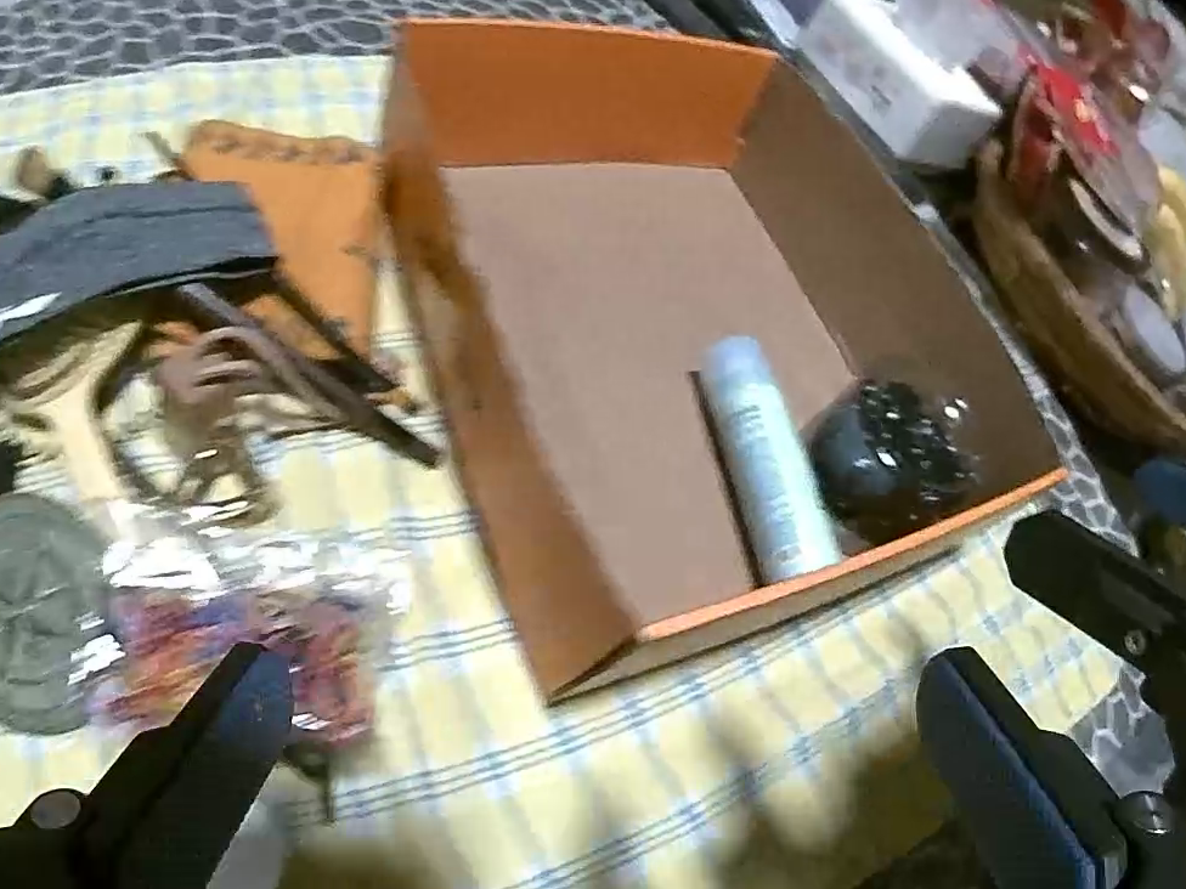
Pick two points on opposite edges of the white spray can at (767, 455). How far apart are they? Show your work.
True span ≈ 3.6 cm
Edges: (725, 471), (801, 443)
Apparent span = √((801 − 725)² + (471 − 443)²) = 81 px
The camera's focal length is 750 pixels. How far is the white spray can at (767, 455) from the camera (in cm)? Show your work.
Depth = focal length × true span ÷ apparent span = 750 × 3.6 ÷ 81 = 33.3 cm
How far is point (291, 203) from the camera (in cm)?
30.6
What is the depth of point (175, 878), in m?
0.066
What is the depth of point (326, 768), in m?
0.225
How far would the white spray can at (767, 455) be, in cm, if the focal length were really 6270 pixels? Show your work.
Depth = focal length × true span ÷ apparent span = 6270 × 3.6 ÷ 81 = 278.7 cm
